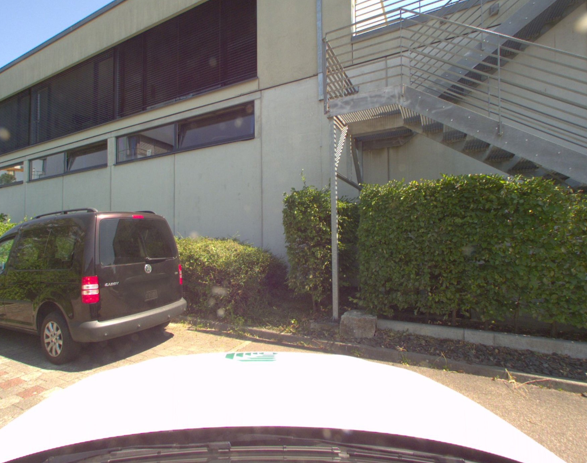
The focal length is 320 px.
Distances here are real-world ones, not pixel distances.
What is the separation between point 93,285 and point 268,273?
126 inches

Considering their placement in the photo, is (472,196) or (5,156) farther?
(5,156)

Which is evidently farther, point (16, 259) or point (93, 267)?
point (16, 259)

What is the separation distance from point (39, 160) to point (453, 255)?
50.3 ft

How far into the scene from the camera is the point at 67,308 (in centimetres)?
384

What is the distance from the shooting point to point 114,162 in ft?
33.1

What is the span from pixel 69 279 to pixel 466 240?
15.3 ft

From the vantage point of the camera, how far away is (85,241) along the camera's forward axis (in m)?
3.50

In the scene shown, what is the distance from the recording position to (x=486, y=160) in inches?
202

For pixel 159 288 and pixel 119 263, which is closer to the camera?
pixel 119 263

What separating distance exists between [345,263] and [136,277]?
3727 millimetres

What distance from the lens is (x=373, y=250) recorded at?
4664mm

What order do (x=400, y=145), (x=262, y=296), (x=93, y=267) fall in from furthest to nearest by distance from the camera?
(x=400, y=145), (x=262, y=296), (x=93, y=267)

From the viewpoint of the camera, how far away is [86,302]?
132 inches

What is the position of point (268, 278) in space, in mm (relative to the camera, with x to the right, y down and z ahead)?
(-524, 895, 6265)

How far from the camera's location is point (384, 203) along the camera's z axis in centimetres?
459

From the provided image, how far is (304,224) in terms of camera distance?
5.06 metres

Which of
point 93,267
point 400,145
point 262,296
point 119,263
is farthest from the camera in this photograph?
point 400,145

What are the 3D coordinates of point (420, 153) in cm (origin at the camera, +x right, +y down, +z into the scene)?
(236, -148, 663)

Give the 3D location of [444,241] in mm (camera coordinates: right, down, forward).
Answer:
(1888, 124, 4498)

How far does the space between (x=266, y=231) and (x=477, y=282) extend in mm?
4666

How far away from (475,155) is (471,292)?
2.13 meters

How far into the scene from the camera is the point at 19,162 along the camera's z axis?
40.8 ft
